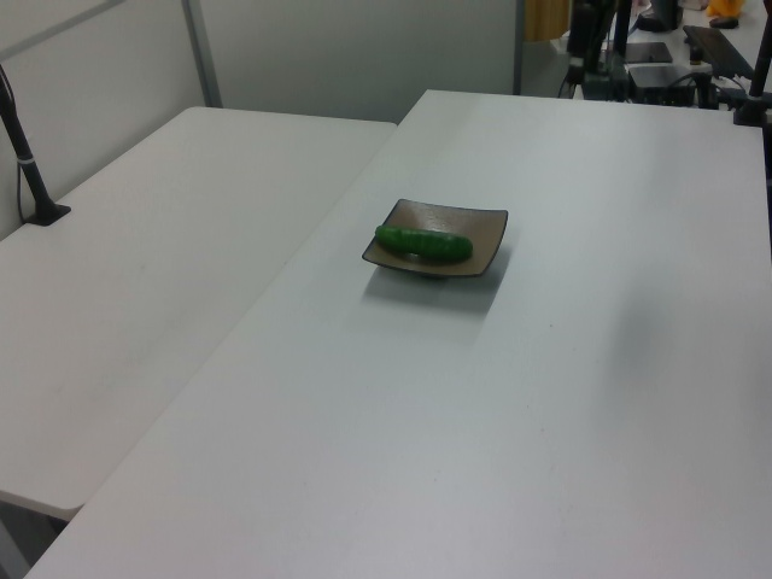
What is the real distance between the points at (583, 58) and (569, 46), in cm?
3.2
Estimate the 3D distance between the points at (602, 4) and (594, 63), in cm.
11.2
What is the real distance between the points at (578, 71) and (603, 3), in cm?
9.2
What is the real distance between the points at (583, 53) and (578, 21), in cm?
4.1
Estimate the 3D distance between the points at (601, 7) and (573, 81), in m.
0.097
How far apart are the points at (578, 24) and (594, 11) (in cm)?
2.4
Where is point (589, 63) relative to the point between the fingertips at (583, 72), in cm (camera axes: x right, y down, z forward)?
1.7, -2.4, 3.3
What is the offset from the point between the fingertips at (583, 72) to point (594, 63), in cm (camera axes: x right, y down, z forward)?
2.4, -2.3, 3.0
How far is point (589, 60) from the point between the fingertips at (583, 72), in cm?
4.4
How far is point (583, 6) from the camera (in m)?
0.926
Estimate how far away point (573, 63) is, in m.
0.976
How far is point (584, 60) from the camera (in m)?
0.975
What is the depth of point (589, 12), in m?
0.924
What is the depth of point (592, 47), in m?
1.051
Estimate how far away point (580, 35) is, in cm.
96.8
